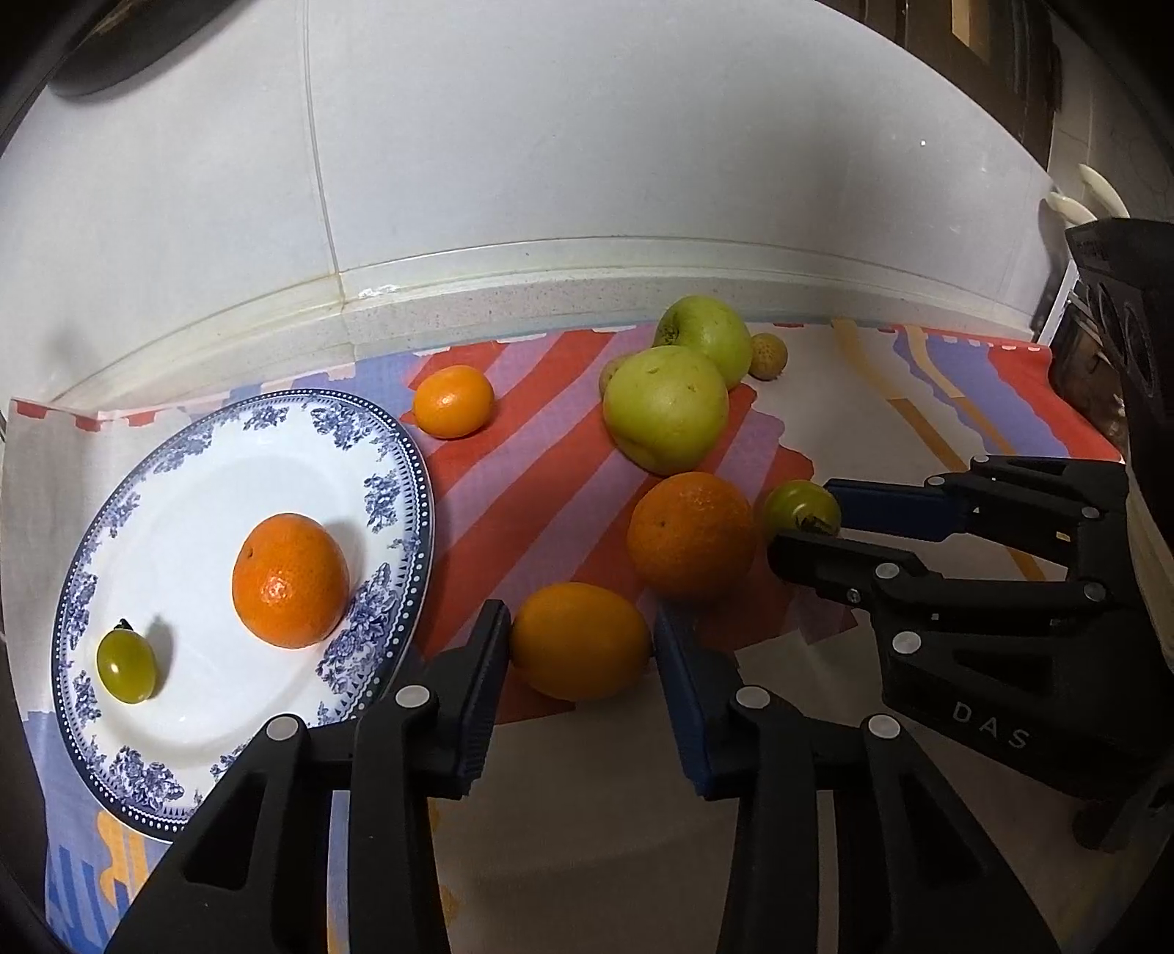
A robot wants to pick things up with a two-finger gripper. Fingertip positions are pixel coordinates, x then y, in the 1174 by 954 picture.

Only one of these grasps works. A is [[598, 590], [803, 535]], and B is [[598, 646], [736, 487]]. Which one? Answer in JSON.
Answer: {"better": "B", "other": "blocked"}

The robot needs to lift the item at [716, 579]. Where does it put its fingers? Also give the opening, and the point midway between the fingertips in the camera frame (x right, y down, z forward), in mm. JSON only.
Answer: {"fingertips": [[597, 528], [771, 595]], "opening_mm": 62, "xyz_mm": [34, 21, 143]}

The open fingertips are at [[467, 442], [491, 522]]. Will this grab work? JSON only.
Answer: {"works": false, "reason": "misses"}

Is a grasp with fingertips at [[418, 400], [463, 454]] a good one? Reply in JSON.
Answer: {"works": true}

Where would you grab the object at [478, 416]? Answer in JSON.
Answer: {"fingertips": [[378, 434], [536, 402]]}

